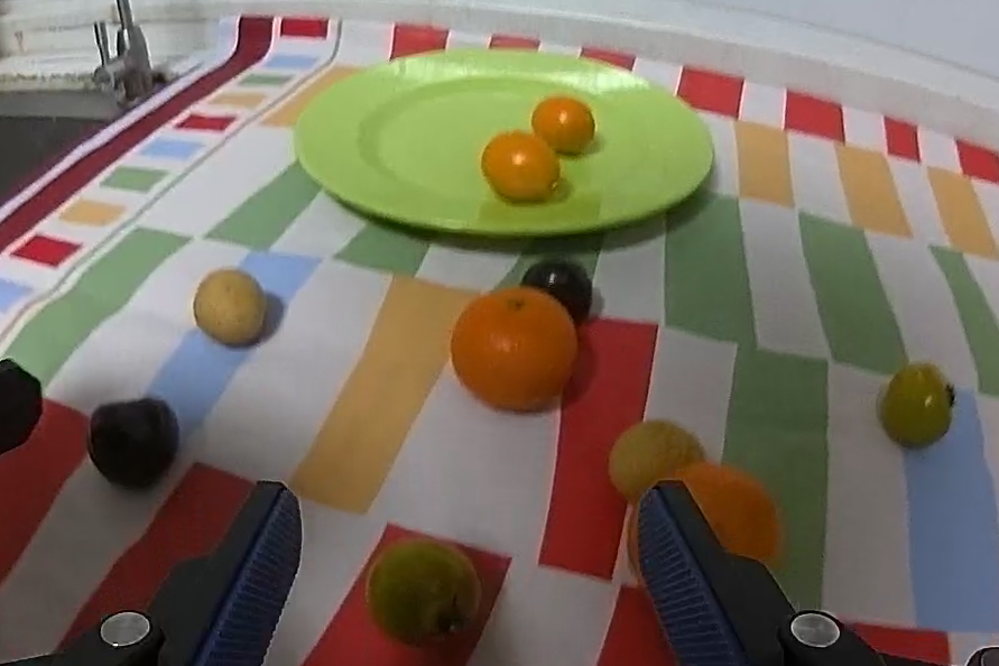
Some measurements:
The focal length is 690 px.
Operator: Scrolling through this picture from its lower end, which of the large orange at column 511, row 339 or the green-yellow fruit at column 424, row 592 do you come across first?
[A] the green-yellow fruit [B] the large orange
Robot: A
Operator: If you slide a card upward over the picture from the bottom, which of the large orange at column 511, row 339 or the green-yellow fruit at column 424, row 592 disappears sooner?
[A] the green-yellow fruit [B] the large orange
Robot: A
